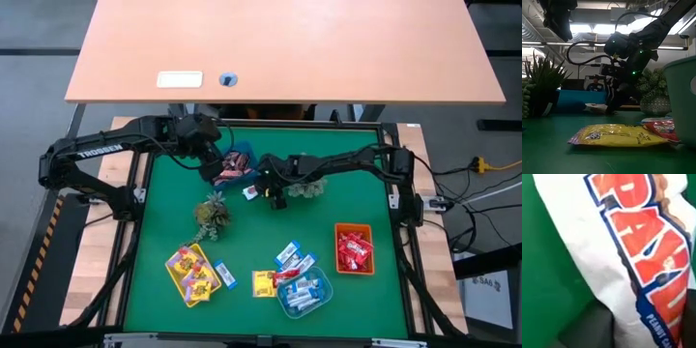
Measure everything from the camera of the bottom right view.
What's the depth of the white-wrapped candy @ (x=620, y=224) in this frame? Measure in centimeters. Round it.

The distance from the camera to the white-wrapped candy @ (x=620, y=224) is 9 cm.

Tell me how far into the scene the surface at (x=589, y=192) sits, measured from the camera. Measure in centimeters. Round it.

The camera sees the surface at (x=589, y=192) at a depth of 9 cm.

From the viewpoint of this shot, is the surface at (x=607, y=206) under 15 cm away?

yes

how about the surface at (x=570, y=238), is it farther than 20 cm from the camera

no

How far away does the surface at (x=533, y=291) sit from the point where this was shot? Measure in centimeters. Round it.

Relative to the camera, the surface at (x=533, y=291) sits at a depth of 11 cm.

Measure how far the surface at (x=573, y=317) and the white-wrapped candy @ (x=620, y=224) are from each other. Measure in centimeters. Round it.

The white-wrapped candy @ (x=620, y=224) lies at a distance from the surface at (x=573, y=317) of about 3 cm.

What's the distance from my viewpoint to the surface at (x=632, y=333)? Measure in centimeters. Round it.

Relative to the camera, the surface at (x=632, y=333) sits at a depth of 10 cm.

